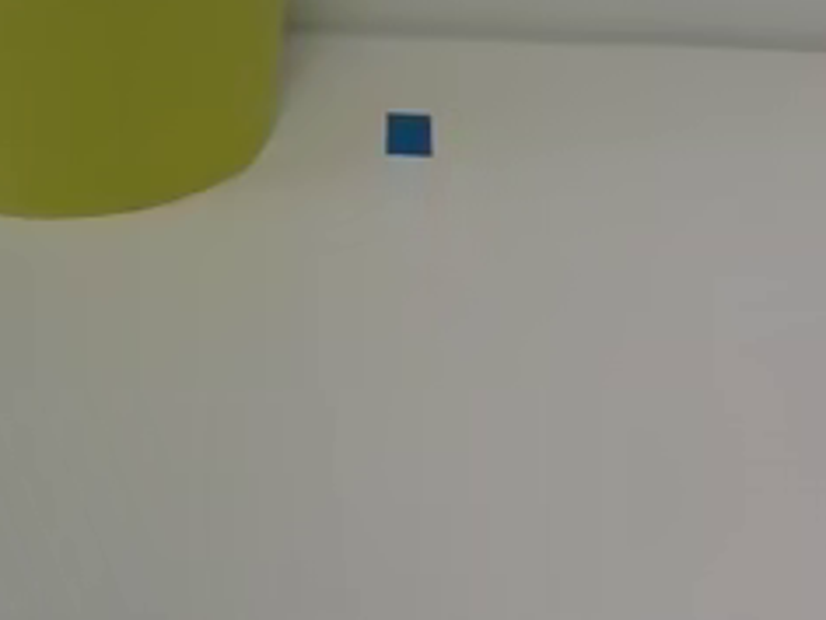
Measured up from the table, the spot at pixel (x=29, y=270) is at 0.0 cm.
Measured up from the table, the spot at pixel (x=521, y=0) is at 1.9 cm.
